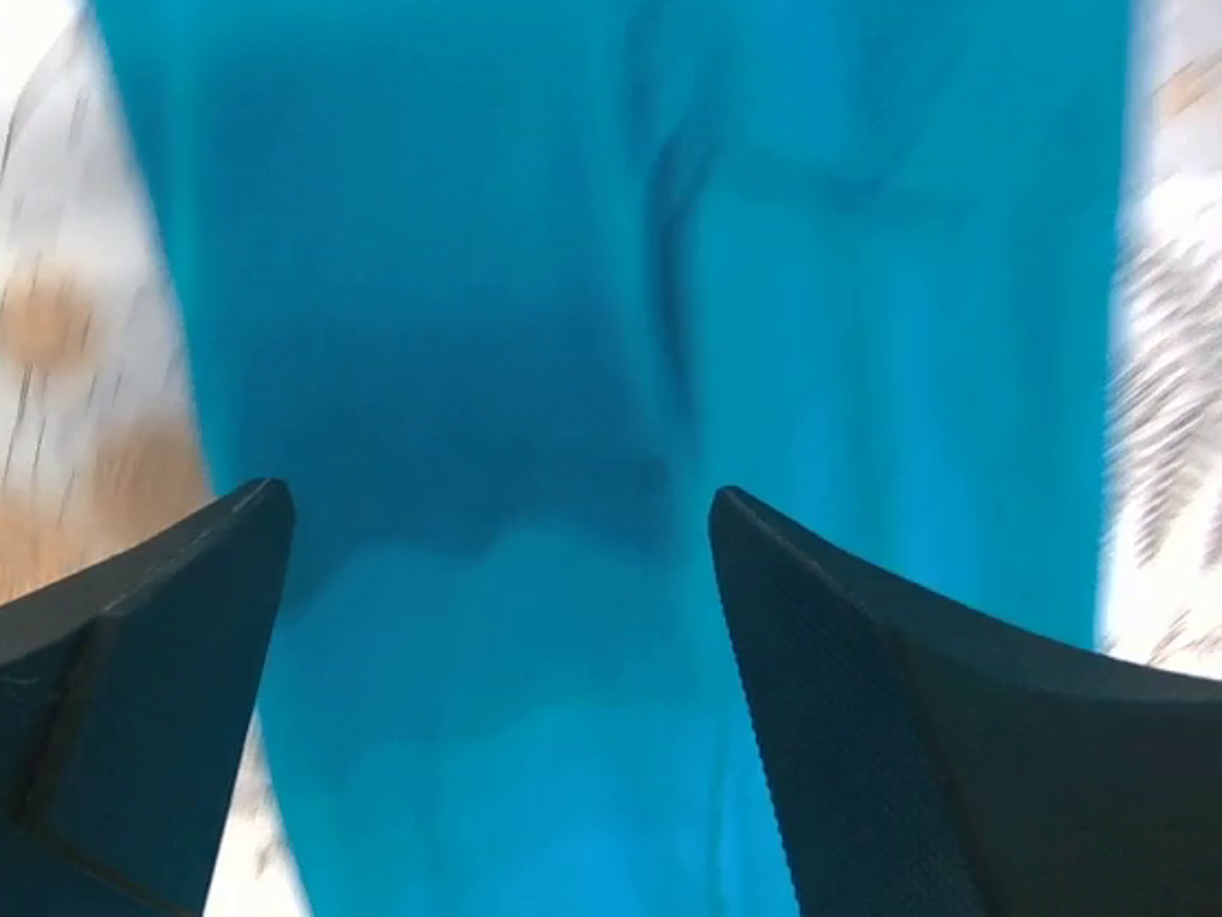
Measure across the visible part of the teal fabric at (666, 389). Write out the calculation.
Physical size ≈ 19.6 cm
Edge pixels: (196, 389), (1104, 389)
Apparent size = 1104 - 196 = 908 px
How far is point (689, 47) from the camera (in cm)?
15.5
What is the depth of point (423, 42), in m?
0.151
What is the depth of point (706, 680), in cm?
19.6
